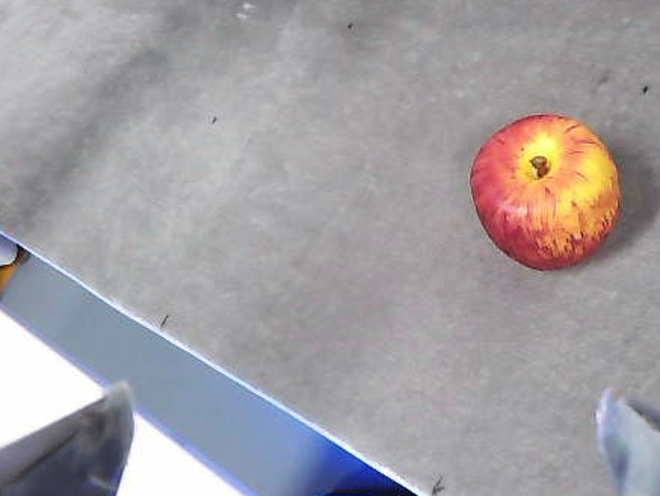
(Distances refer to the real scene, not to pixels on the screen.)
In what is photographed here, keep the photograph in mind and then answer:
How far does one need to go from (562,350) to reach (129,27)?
0.47m

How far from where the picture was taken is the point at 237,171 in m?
0.49

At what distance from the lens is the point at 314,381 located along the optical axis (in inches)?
15.57

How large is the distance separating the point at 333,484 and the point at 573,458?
2.968 feet

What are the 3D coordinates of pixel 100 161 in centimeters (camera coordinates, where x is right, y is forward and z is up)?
(-18.1, 55.7, 6.8)

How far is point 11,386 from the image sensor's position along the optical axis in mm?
497

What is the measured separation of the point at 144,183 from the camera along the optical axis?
0.53 metres

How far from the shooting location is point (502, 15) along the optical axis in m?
0.44

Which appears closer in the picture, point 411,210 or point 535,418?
point 535,418

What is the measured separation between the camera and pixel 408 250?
404 mm

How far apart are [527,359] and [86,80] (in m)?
0.45

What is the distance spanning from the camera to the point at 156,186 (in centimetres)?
51.9

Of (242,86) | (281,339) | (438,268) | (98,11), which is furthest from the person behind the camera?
(98,11)

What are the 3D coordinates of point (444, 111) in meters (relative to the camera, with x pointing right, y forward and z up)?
(0.073, 0.432, 0.087)

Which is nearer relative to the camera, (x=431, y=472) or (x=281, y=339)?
(x=431, y=472)

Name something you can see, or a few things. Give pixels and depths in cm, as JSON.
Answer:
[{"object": "apple", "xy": [545, 191], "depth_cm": 30.9}]

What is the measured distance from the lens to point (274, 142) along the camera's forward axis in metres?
0.48

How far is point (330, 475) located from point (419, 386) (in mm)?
867
